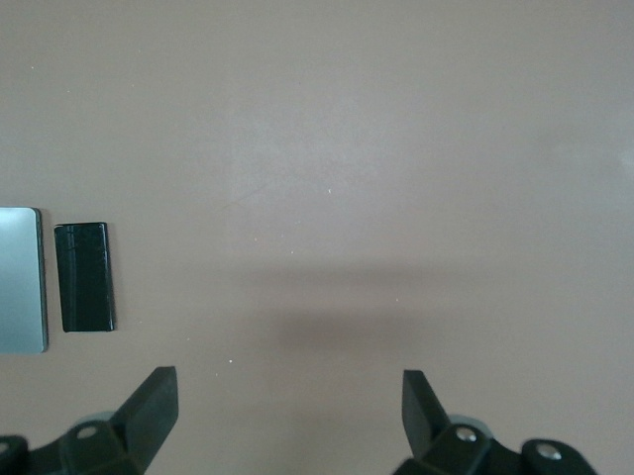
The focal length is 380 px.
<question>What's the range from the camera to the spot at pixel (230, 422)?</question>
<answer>It's 56.1 cm away.</answer>
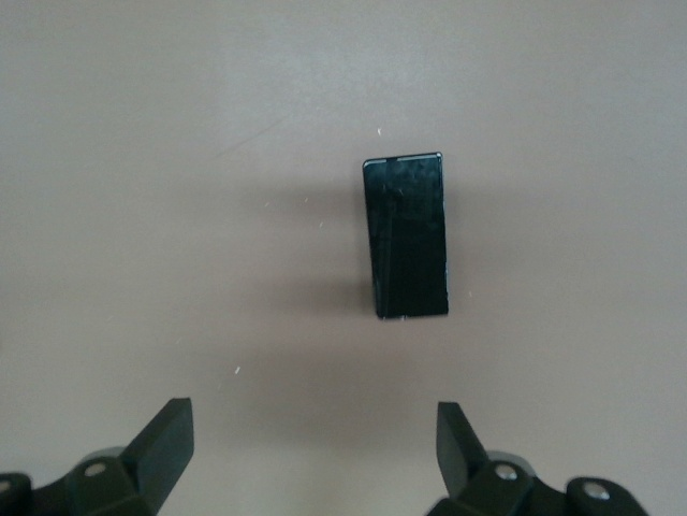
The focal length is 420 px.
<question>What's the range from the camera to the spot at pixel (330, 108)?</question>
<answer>It's 36.4 cm away.</answer>
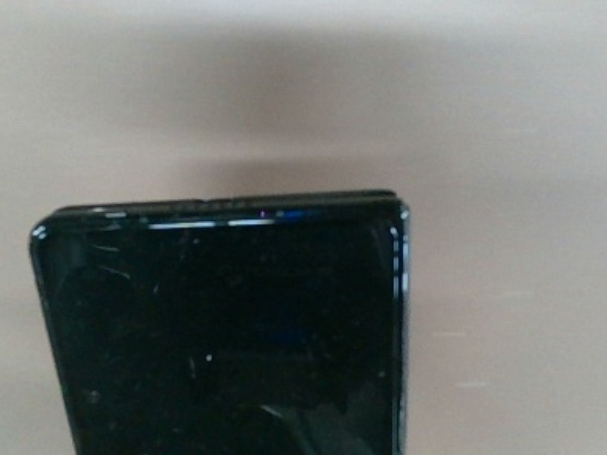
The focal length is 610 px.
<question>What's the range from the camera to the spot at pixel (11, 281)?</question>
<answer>It's 23.2 cm away.</answer>
